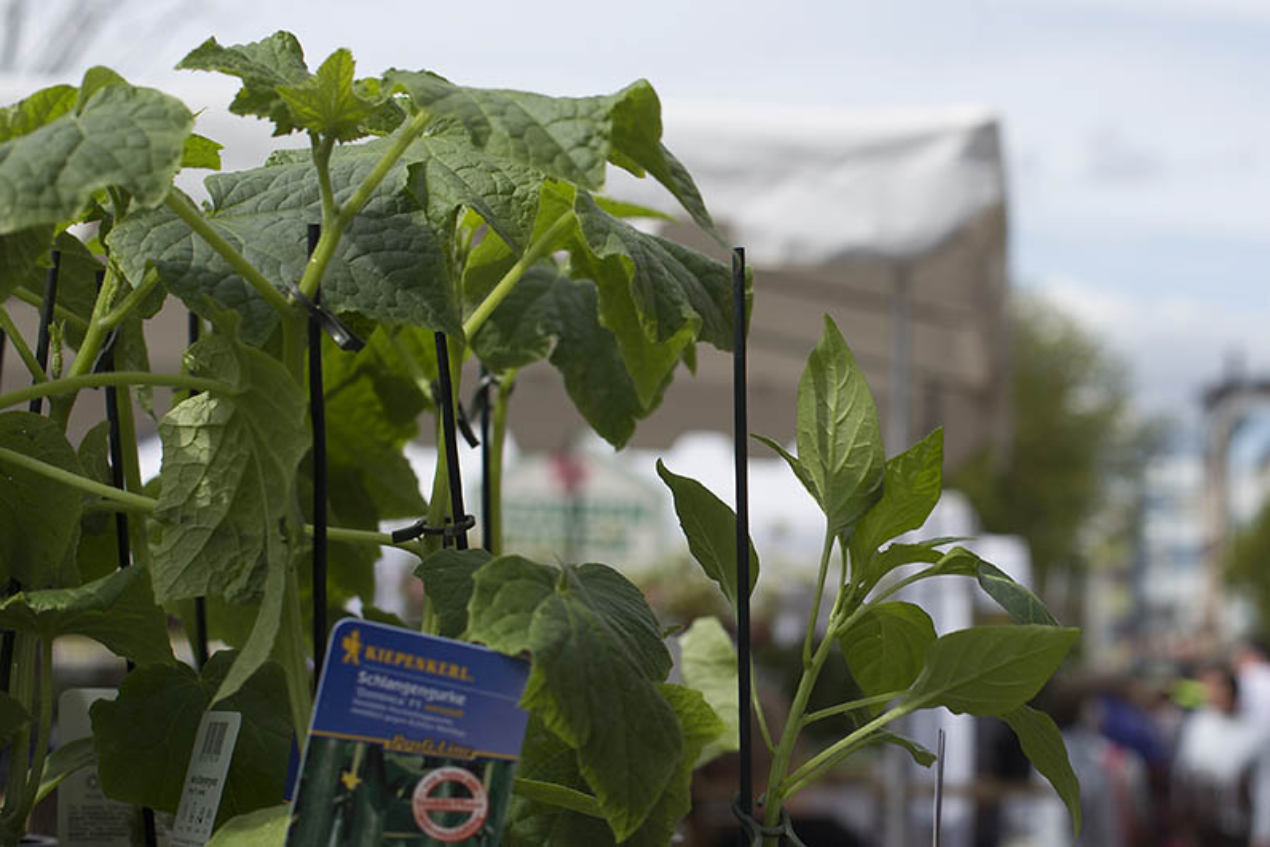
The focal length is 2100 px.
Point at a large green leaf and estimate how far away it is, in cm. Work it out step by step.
Position in the image: (560, 131)
Endpoints: (388, 83), (691, 179)
Size in pixels = sqrt((691 - 388)^2 + (179 - 83)^2) = 318 px
Real size: about 15.6 cm
Depth = focal length * real size / size in pixels = 2100 * 15.6 / 318 = 103.0 cm
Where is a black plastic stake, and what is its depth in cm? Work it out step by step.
Position in the image: (742, 520)
Endpoints: (737, 248), (747, 812)
Size in pixels = sqrt((747 - 737)^2 + (812 - 248)^2) = 564 px
Real size: about 32.2 cm
Depth = focal length * real size / size in pixels = 2100 * 32.2 / 564 = 119.9 cm
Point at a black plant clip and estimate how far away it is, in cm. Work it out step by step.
Position in the image: (433, 530)
Endpoints: (393, 535), (474, 523)
Size in pixels = sqrt((474 - 393)^2 + (535 - 523)^2) = 82 px
Real size: about 4.7 cm
Depth = focal length * real size / size in pixels = 2100 * 4.7 / 82 = 120.4 cm
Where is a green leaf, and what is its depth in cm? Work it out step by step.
Position in the image: (276, 244)
Endpoints: (107, 238), (445, 251)
Size in pixels = sqrt((445 - 107)^2 + (251 - 238)^2) = 338 px
Real size: about 18.4 cm
Depth = focal length * real size / size in pixels = 2100 * 18.4 / 338 = 114.3 cm
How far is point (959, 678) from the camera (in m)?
1.158
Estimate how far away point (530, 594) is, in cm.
106.7
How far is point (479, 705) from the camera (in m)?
1.070
